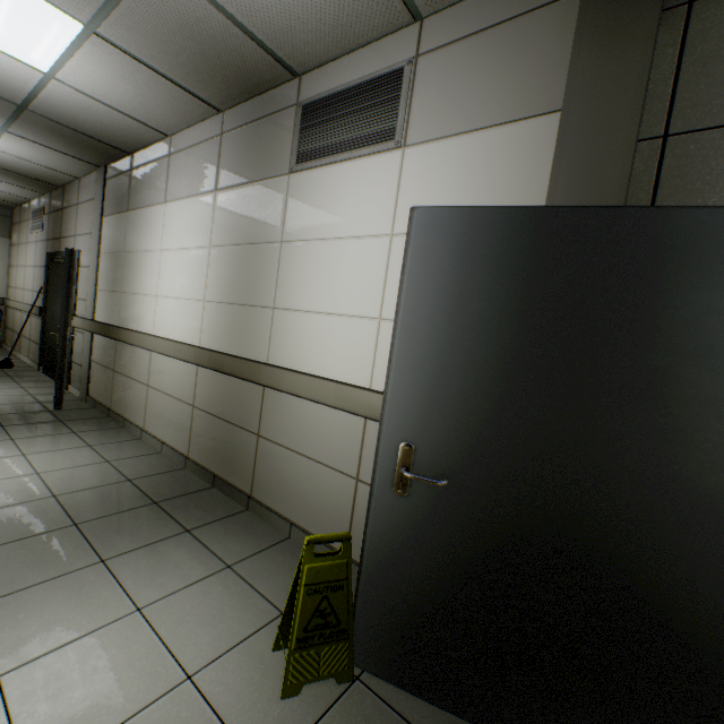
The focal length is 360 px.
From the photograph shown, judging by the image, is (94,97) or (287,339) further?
(94,97)

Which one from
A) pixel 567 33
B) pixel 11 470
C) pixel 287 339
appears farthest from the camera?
pixel 11 470

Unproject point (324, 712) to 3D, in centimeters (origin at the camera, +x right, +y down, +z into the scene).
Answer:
(-15, 139, 144)

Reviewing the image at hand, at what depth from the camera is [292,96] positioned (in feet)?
8.85

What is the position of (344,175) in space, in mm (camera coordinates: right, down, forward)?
(-115, -1220, 2373)

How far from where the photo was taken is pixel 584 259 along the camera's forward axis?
1.27 m

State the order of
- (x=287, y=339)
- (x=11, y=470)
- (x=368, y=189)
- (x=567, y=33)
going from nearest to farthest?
(x=567, y=33) → (x=368, y=189) → (x=287, y=339) → (x=11, y=470)

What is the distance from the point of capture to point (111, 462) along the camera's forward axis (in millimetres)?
3393

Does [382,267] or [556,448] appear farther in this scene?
[382,267]

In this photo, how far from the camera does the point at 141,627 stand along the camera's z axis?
5.60ft

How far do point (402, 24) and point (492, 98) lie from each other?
2.64 feet

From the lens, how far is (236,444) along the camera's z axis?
3020mm

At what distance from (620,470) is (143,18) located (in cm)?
357

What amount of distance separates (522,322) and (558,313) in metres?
0.12

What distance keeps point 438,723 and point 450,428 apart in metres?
1.19

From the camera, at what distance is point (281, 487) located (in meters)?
2.68

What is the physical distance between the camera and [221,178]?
10.7 ft

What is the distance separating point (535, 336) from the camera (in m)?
1.33

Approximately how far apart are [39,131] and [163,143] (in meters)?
1.57

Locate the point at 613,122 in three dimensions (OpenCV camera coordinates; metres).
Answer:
(1.02, -0.97, 1.47)

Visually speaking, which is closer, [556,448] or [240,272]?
[556,448]

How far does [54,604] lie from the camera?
1.76m

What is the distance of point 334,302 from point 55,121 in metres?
4.06
